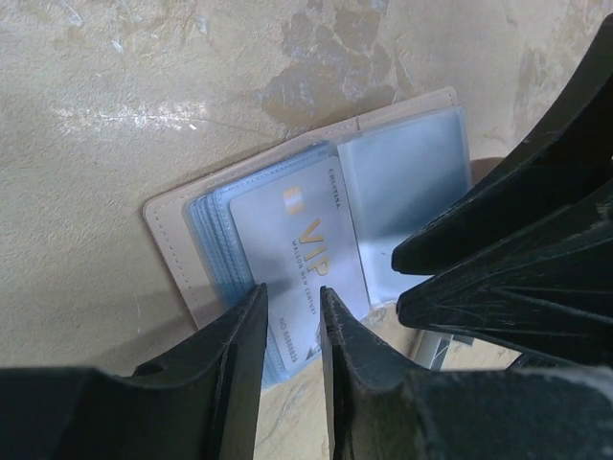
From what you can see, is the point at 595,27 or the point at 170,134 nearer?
the point at 170,134

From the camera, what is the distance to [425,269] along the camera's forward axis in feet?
0.550

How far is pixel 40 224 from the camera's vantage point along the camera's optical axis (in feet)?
0.365

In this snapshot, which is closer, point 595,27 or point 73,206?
point 73,206

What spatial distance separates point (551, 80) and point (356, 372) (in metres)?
0.351

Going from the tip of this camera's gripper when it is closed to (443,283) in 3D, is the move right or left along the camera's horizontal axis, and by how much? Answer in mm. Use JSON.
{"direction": "right", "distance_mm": 54}

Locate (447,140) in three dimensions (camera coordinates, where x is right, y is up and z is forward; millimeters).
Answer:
(62, 43, 172)

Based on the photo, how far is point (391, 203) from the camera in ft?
0.589

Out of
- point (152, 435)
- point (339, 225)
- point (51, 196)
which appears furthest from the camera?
point (339, 225)

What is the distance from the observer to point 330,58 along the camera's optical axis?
16.8cm

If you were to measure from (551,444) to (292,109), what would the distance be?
0.151 m

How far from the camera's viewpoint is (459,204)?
0.495ft

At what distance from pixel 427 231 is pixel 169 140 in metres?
0.107

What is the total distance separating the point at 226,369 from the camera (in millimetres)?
78

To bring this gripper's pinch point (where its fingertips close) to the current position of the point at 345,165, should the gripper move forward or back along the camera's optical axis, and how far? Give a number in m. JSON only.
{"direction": "forward", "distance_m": 0.020}

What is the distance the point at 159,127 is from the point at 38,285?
63mm

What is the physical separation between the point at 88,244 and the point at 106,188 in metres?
0.019

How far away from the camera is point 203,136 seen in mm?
138

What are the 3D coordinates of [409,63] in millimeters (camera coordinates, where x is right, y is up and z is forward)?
(52, 92, 201)

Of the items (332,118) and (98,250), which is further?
(332,118)

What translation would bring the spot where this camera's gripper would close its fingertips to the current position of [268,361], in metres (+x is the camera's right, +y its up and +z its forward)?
(-0.011, -0.031, 0.014)

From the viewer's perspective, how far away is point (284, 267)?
15.6 centimetres

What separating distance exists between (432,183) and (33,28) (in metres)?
0.158

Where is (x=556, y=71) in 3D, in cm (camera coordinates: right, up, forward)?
(21.0, 14.0, 31.9)

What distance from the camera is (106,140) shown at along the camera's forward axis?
118 mm

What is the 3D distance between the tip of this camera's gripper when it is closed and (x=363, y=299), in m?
0.055

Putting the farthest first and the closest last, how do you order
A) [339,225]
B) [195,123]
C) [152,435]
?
[339,225] → [195,123] → [152,435]
